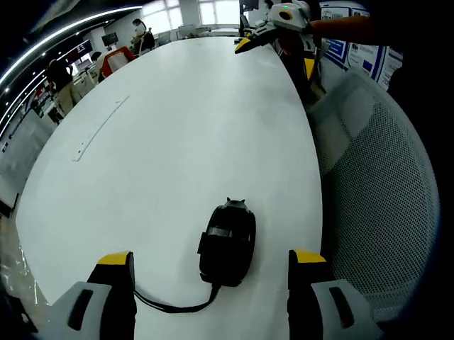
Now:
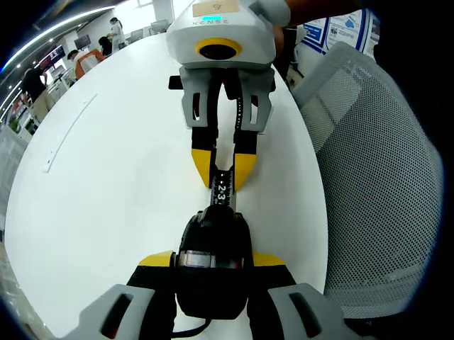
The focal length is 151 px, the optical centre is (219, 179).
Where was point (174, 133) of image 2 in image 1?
[205, 141]
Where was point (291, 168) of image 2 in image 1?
[300, 182]
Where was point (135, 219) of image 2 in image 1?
[166, 209]
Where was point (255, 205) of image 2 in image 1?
[267, 208]
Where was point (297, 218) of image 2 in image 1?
[300, 223]
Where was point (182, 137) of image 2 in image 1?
[212, 146]
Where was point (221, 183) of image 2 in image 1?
moved
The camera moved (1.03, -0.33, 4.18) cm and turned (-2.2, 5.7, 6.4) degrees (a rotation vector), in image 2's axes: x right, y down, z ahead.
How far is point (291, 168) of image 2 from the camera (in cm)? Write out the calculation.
Same point in image 1: (300, 182)
Lens distortion: too large to triangulate
Depth by eye: about 18.7 cm
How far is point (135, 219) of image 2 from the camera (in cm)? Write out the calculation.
Same point in image 1: (166, 209)
Lens distortion: too large to triangulate
Depth by eye: about 16.3 cm
